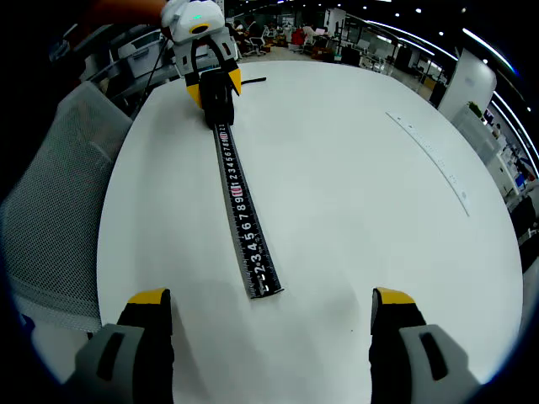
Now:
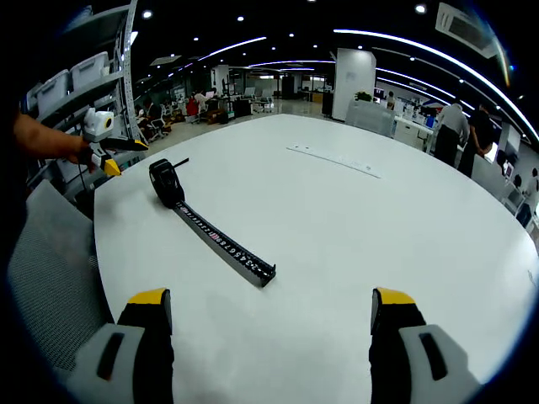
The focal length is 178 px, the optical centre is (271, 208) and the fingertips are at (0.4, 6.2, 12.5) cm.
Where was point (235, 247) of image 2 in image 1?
[252, 223]
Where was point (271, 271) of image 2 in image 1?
[275, 286]
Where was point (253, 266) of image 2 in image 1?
[259, 267]
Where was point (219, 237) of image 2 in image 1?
[241, 196]
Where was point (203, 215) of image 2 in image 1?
[239, 154]
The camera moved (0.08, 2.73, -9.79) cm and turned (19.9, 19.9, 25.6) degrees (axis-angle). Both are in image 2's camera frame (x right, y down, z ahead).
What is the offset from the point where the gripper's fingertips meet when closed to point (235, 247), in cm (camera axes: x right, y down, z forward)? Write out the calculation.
Match in image 1: (252, 223)
Lens distortion: small
With the camera's turn undone = (252, 223) rotated by (-19.9, -19.9, -25.6) degrees = (206, 318)
Parallax in y = 318 - 247 = 71 px
Pixels from centre = 318 - 208 = 110 px
Depth = (focal length × move down - pixels from centre × move ahead) / parallax = (178 × 2.73 - 110 × (-9.79)) / 71 = (485.94 - (-1076.9)) / 71 = 1562.84 / 71 = 22.0 cm
Right of the camera ≈ -4.6 cm
Down from the camera ≈ 5.1 cm
From the fingertips = (right, down, depth) - fingertips = (-4.6, 5.1, 22.0) - (0.4, 6.2, 12.5) = (-5.0, -1.1, 9.5) cm
Between the fingers? no
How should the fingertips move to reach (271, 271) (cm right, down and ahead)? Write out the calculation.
Match in image 1: (275, 286)
Lens distortion: small
With the camera's turn undone = (275, 286) rotated by (-19.9, -19.9, -25.6) degrees = (266, 380)
Parallax in y = 380 - 271 = 109 px
Pixels from centre = 380 - 208 = 172 px
Depth = (focal length × move down - pixels from centre × move ahead) / parallax = (178 × 2.73 - 172 × (-9.79)) / 109 = (485.94 - (-1683.88)) / 109 = 2169.82 / 109 = 19.9 cm
Right of the camera ≈ 0.0 cm
Down from the camera ≈ 7.4 cm
From the fingertips = (right, down, depth) - fingertips = (0.0, 7.4, 19.9) - (0.4, 6.2, 12.5) = (-0.4, 1.2, 7.4) cm
Between the fingers? no
